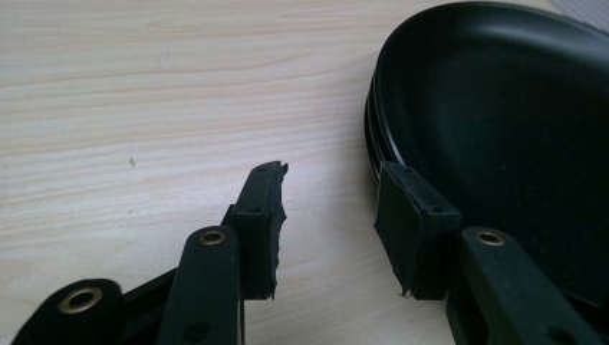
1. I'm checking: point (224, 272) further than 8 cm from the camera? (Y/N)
N
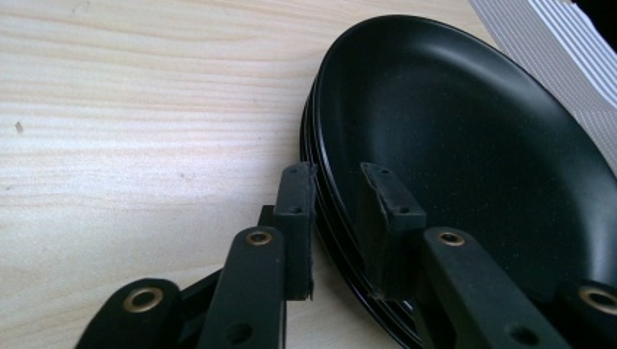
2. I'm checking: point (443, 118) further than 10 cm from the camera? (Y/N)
Y
